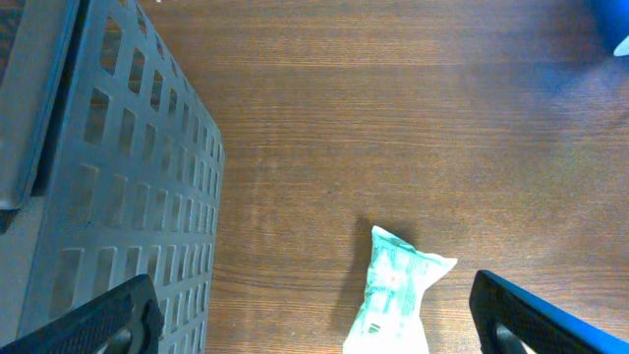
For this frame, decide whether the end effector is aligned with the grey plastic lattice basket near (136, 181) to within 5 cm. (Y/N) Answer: N
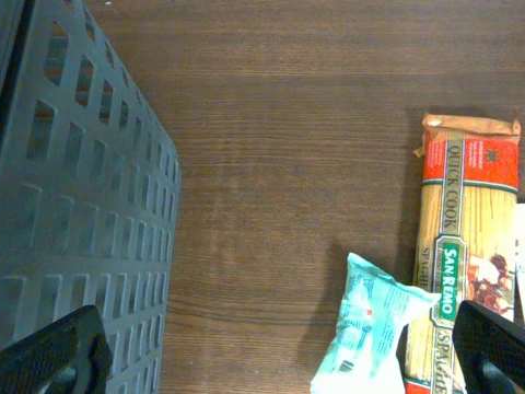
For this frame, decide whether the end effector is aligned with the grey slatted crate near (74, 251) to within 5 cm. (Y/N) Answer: N
